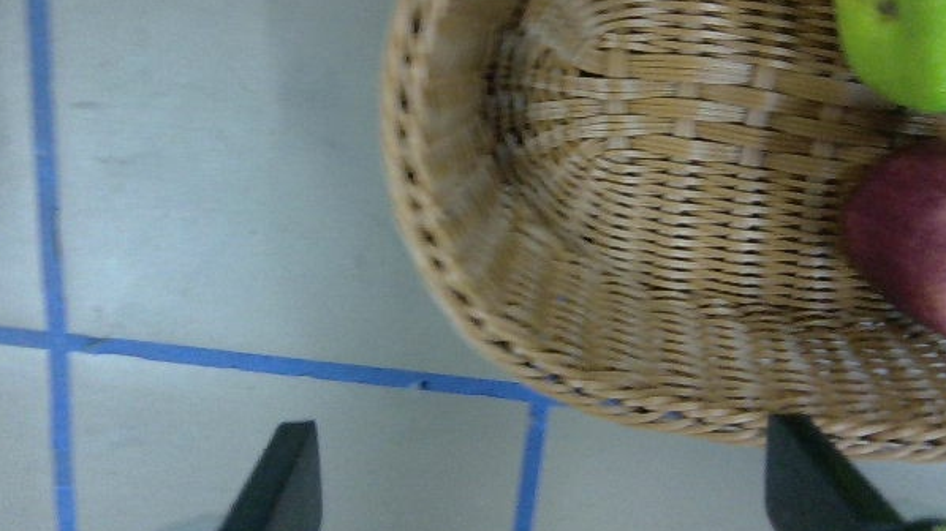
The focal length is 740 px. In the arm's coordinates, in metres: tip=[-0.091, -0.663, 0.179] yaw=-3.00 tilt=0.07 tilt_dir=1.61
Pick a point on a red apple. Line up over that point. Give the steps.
Red apple: pixel (915, 217)
Spot straight below the gripper: (515, 244)
Offset right in the picture ≈ 0.151 m
Offset up in the picture ≈ 0.015 m
Picture right, in the arm's axes = (cos(yaw), sin(yaw)) = (cos(-3.00), sin(-3.00)) = (-0.990, -0.141)
Picture up, in the arm's axes = (-sin(yaw), cos(yaw)) = (0.141, -0.990)
Move = offset right × picture right + offset up × picture up = 0.151 × (-0.990, -0.141) + 0.015 × (0.141, -0.990) = (-0.147, -0.036) m
Target = tip + move = (-0.091, -0.663) + (-0.147, -0.036) = (-0.238, -0.699) m
Distance to move = √((-0.147)² + (-0.036)²) = 0.151 m
Lined up already (within 0.02 m)? 0.151 ≥ 0.02, so no
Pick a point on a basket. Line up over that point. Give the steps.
Basket: pixel (630, 127)
Spot straight below the gripper: (515, 244)
Offset right in the picture ≈ 0.051 m
Offset up in the picture ≈ 0.046 m
Picture right, in the arm's axes = (cos(yaw), sin(yaw)) = (cos(-3.00), sin(-3.00)) = (-0.990, -0.141)
Picture up, in the arm's axes = (-sin(yaw), cos(yaw)) = (0.141, -0.990)
Move = offset right × picture right + offset up × picture up = 0.051 × (-0.990, -0.141) + 0.046 × (0.141, -0.990) = (-0.044, -0.053) m
Target = tip + move = (-0.091, -0.663) + (-0.044, -0.053) = (-0.135, -0.716) m
Distance to move = √((-0.044)² + (-0.053)²) = 0.069 m
Lined up already (within 0.02 m)? 0.069 ≥ 0.02, so no
